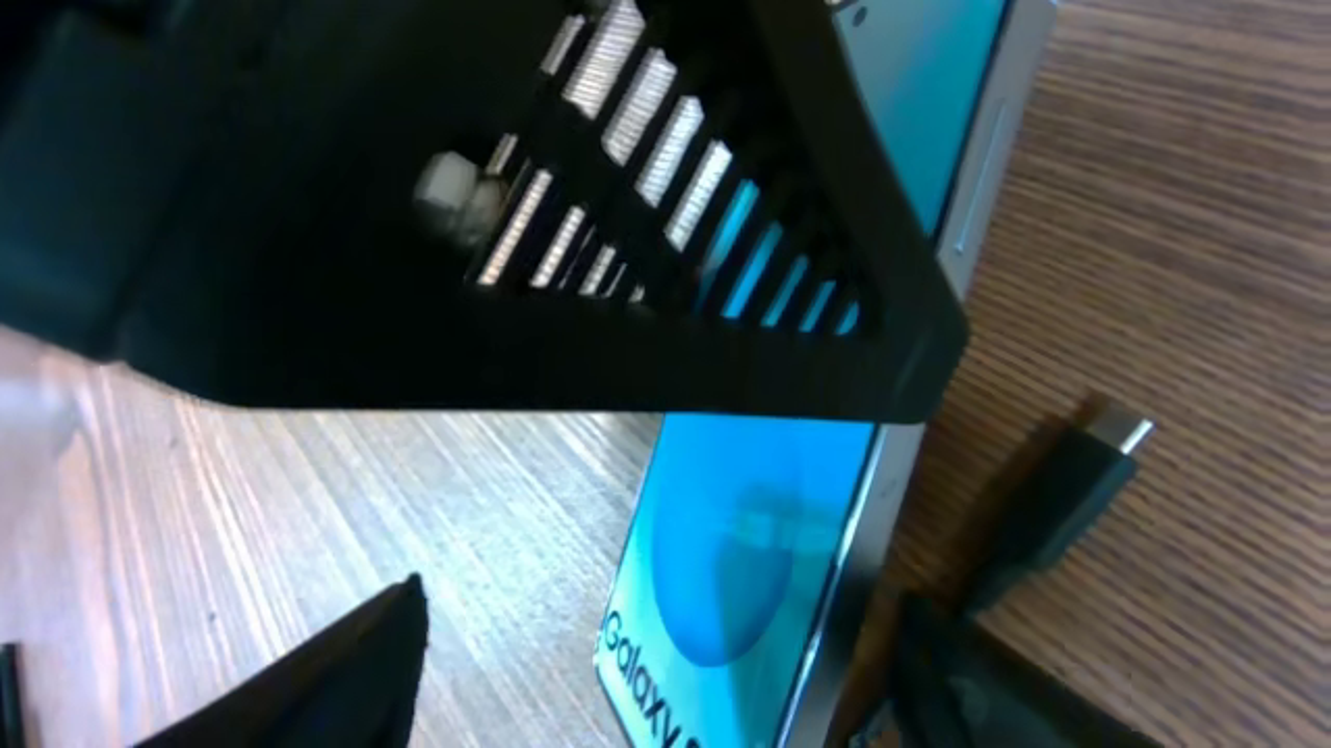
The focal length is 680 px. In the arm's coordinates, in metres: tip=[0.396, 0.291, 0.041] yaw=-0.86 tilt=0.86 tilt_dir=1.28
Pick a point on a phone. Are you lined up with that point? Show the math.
Phone: pixel (755, 485)
Going straight down, the gripper lands at: (723, 610)
Offset right in the image ≈ 0.007 m
Offset up in the image ≈ 0.020 m
Image right, in the arm's axes = (cos(yaw), sin(yaw)) = (cos(-0.86), sin(-0.86)) = (0.652, -0.758)
Image up, in the arm's axes = (-sin(yaw), cos(yaw)) = (0.758, 0.652)
Move = offset right × image right + offset up × image up = 0.007 × (0.652, -0.758) + 0.020 × (0.758, 0.652) = (0.020, 0.008) m
Target = tip + move = (0.396, 0.291) + (0.020, 0.008) = (0.416, 0.299) m
Length of the move = √(0.020² + 0.008²) = 0.022 m
Lined up (within 0.02 m)? 0.022 ≥ 0.02, so no
